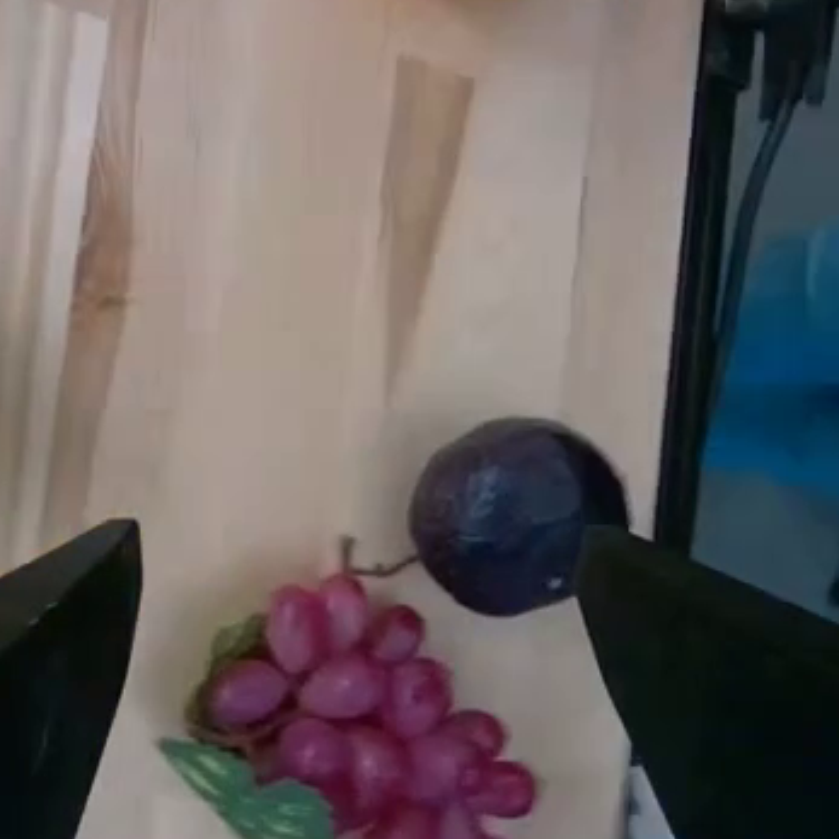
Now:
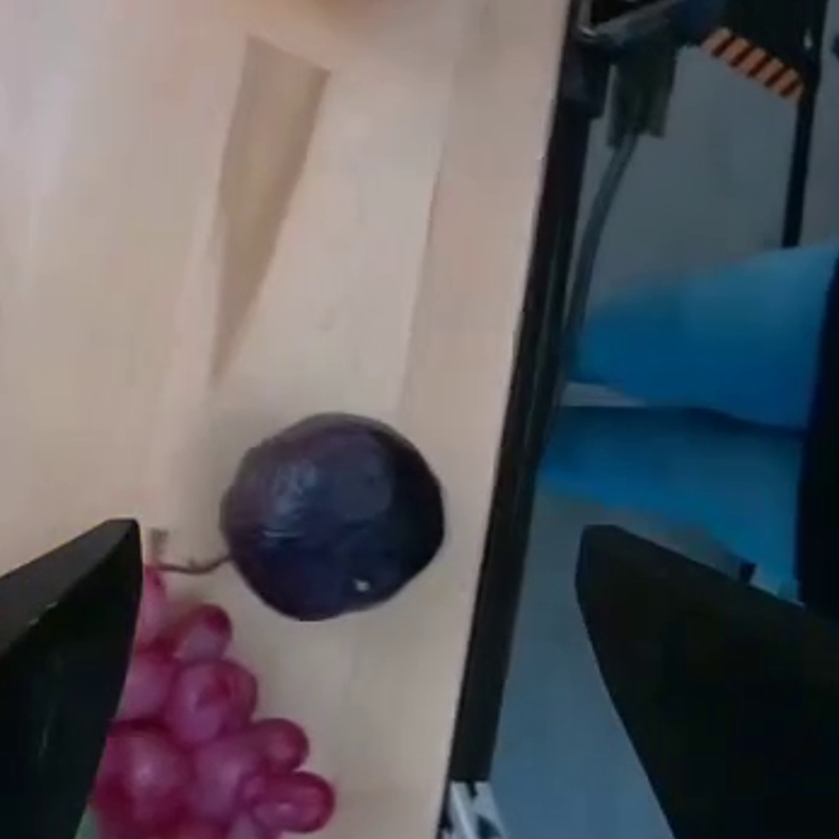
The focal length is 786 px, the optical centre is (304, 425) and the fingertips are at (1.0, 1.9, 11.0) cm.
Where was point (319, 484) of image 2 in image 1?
[510, 490]
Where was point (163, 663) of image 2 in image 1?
[368, 663]
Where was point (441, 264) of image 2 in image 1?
[595, 258]
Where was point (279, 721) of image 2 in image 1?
[475, 713]
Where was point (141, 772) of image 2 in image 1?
[364, 765]
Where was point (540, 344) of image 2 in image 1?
[696, 324]
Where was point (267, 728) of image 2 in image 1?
[466, 720]
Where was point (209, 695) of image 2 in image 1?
[423, 691]
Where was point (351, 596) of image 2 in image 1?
[543, 592]
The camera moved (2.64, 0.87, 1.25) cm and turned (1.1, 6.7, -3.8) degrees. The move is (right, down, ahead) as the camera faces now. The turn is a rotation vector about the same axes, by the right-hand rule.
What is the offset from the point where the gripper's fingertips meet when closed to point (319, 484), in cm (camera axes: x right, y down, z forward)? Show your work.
Match in image 1: (510, 490)
Lens distortion: small
Corrected for the turn = (510, 490) rotated by (-1.1, -6.7, 3.8) degrees = (410, 514)
Disparity in x = 410 - 319 = 91 px
Pixels from centre = 410 - 304 = 106 px
Depth = (focal length * move right - pixels from centre * move ahead) / disparity = (786 * 2.64 - 106 * 1.25) / 91 = (2075.04 - 132.5) / 91 = 1942.54 / 91 = 21.3 cm
Right of the camera = (x - centre x) * depth / focal length = (319 - 304) * 21.3 / 786 = 0.4 cm
Down from the camera = (y - centre y) * depth / focal length = (484 - 425) * 21.3 / 786 = 1.6 cm
From the fingertips = (right, down, depth) - fingertips = (0.4, 1.6, 21.3) - (1.0, 1.9, 11.0) = (-0.6, -0.3, 10.3) cm
Would closing now pinch that exact spot? no
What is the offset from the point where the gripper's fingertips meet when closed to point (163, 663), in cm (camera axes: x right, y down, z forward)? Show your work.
Match in image 1: (368, 663)
Lens distortion: small
Corrected for the turn = (368, 663) rotated by (-1.1, -6.7, 3.8) degrees = (260, 680)
Disparity in x = 260 - 163 = 97 px
Pixels from centre = 260 - 304 = -44 px
Depth = (focal length * move right - pixels from centre * move ahead) / disparity = (786 * 2.64 - (-44) * 1.25) / 97 = (2075.04 - (-55)) / 97 = 2130.04 / 97 = 22.0 cm
Right of the camera = (x - centre x) * depth / focal length = (163 - 304) * 22.0 / 786 = -3.9 cm
Down from the camera = (y - centre y) * depth / focal length = (663 - 425) * 22.0 / 786 = 6.7 cm
From the fingertips = (right, down, depth) - fingertips = (-3.9, 6.7, 22.0) - (1.0, 1.9, 11.0) = (-4.9, 4.8, 11.0) cm
Would closing now pinch that exact spot? no
